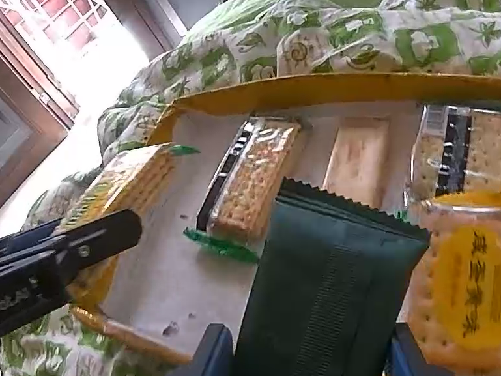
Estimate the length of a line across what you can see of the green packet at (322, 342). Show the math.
Actual size ≈ 4.4 cm
Edges: (244, 318), (384, 361)
Apparent size = √((384 - 244)² + (361 - 318)²) = 146 px
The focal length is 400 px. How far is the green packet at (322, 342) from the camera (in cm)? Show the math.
Depth = focal length × actual size / apparent size = 400 × 4.4 / 146 = 12.1 cm
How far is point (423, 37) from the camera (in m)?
0.251
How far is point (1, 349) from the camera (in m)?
0.316
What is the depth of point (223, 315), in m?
0.234
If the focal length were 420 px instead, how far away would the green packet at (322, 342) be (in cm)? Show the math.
Depth = focal length × actual size / apparent size = 420 × 4.4 / 146 = 12.7 cm
